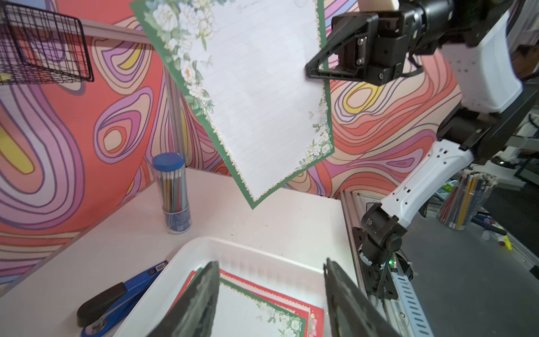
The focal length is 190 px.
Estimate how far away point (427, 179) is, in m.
0.408
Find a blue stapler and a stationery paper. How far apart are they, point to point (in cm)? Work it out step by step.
Blue stapler: at (107, 308), depth ≈ 32.3 cm
Stationery paper: at (234, 49), depth ≈ 18.6 cm
Gap in the image plane ≈ 41.6 cm
Depth gap = 32.3 − 18.6 = 13.7 cm
Total distance = √(gap in the image plane² + depth gap²) = √(41.6² + 13.7²) = 43.8 cm
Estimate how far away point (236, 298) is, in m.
0.394
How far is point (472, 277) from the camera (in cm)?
49.2
